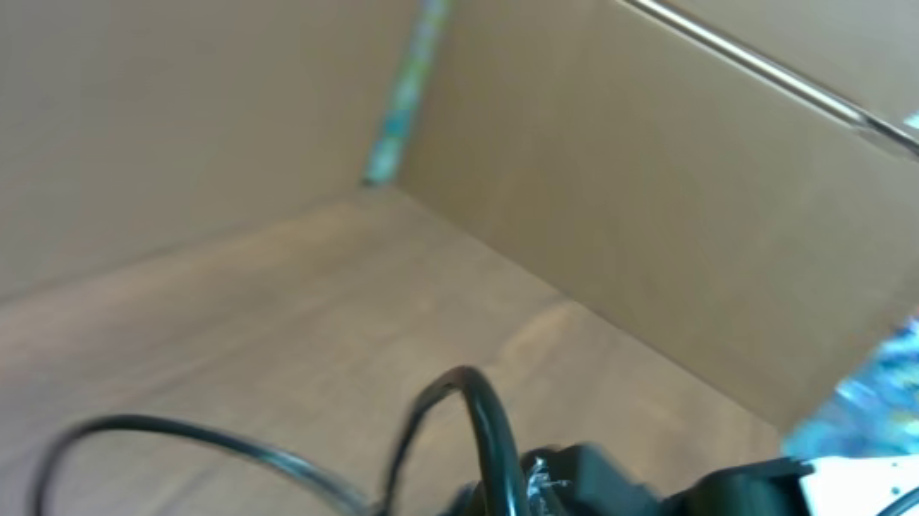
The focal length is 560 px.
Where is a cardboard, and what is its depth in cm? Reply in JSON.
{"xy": [746, 232], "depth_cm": 81.8}
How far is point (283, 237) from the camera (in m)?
0.76
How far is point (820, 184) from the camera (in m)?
0.76
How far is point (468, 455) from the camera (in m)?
0.60
